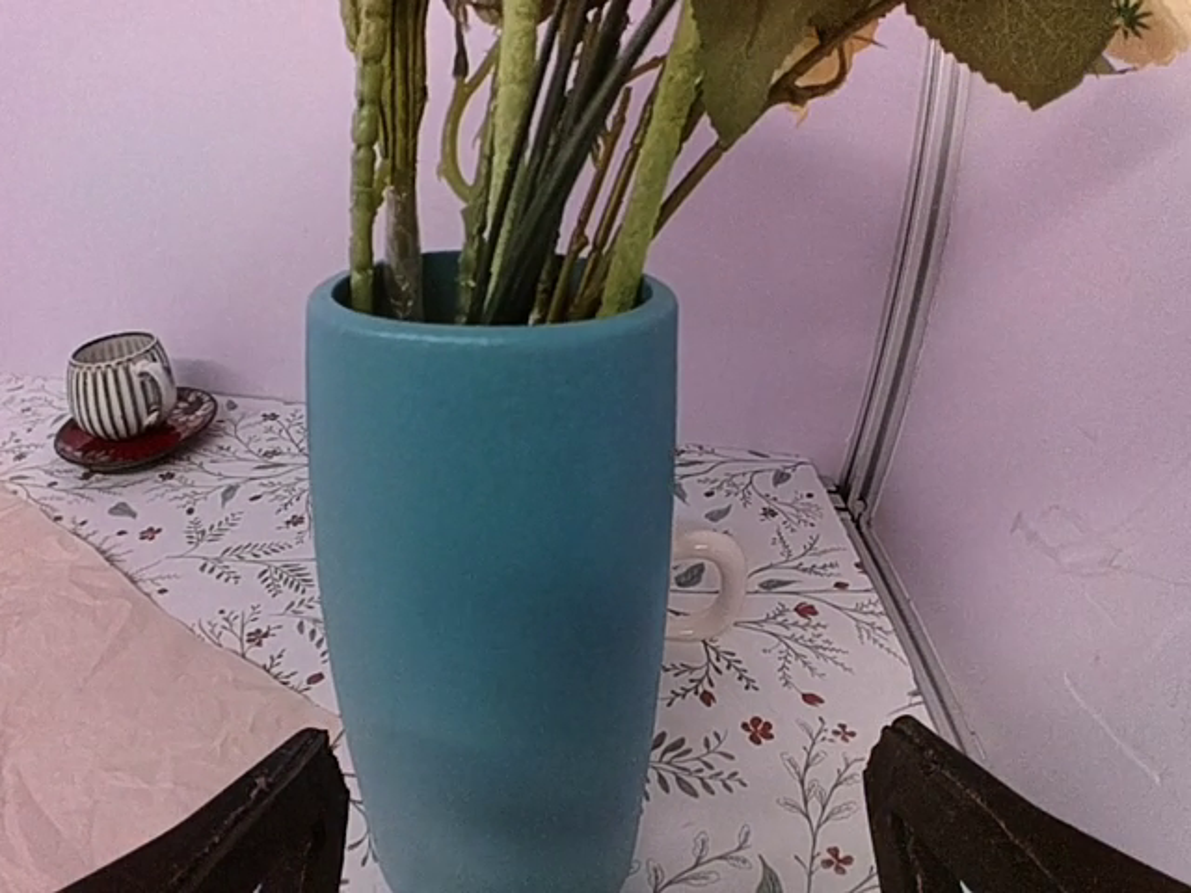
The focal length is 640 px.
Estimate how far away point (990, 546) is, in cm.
35.5
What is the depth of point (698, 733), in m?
0.277
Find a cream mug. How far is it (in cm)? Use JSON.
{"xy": [121, 391], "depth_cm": 41.2}
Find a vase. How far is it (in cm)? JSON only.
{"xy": [494, 460], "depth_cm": 9.5}
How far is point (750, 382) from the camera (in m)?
0.535
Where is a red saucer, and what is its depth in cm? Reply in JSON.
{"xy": [196, 408], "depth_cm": 50.2}
